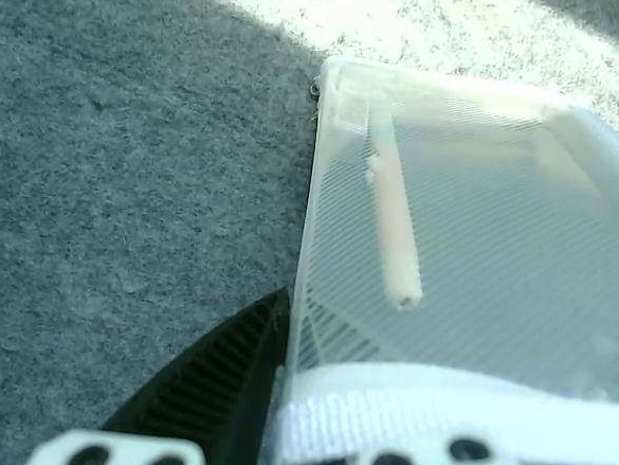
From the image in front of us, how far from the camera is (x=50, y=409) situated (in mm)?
250

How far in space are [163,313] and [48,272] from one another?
0.201ft

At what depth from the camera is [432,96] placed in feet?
0.697

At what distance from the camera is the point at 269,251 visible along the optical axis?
0.257 m

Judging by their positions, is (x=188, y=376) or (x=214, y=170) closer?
(x=188, y=376)

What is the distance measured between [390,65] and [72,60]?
0.531 ft

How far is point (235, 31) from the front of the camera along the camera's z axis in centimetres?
24.8

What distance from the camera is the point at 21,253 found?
0.242 meters

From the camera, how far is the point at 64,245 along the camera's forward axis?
0.801 feet

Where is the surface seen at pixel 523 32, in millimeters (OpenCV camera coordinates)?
(119, -111, 267)

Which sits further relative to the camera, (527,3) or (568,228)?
(527,3)

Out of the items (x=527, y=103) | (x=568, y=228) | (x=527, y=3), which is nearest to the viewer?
(x=568, y=228)

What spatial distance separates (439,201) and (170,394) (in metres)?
0.147

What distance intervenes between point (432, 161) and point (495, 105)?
43 mm

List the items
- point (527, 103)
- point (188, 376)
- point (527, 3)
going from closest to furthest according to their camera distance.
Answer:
point (188, 376) → point (527, 103) → point (527, 3)

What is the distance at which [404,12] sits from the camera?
259 mm

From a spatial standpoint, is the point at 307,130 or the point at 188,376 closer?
the point at 188,376

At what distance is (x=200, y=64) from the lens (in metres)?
0.247

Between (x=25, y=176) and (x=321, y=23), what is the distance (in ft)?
0.560

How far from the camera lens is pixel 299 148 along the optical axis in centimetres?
25.6

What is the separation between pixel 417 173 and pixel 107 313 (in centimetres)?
17.2

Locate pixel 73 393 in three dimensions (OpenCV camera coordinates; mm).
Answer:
(-124, 84, 250)

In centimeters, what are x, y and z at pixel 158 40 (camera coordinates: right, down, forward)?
(-7.7, -9.8, 24.3)
